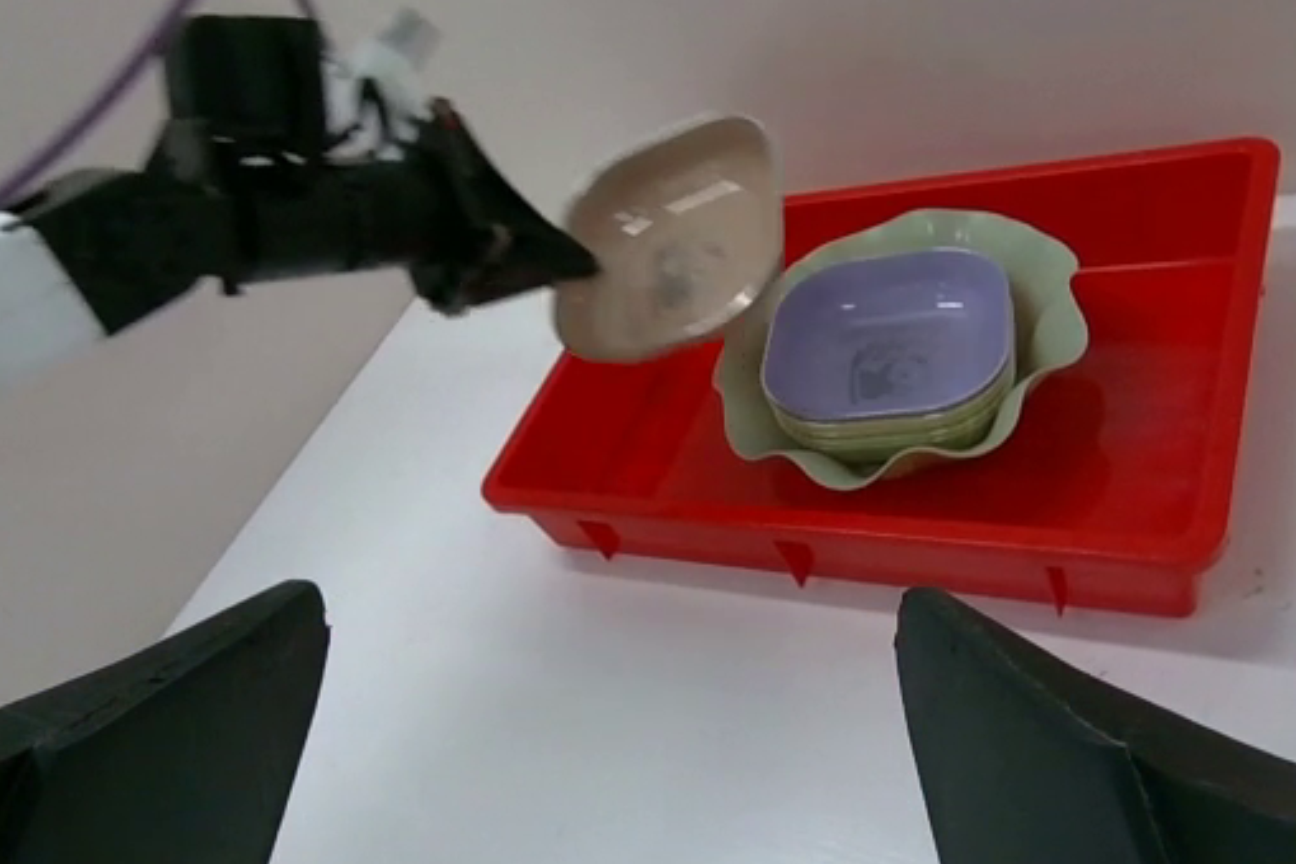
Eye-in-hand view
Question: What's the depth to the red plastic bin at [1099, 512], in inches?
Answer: around 20.9 inches

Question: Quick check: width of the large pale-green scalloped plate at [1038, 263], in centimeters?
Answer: around 21.2 centimeters

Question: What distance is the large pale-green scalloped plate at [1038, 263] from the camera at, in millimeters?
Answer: around 585 millimeters

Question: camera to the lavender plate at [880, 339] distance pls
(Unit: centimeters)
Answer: around 64.0 centimeters

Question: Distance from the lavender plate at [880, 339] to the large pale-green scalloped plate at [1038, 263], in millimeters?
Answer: around 104 millimeters

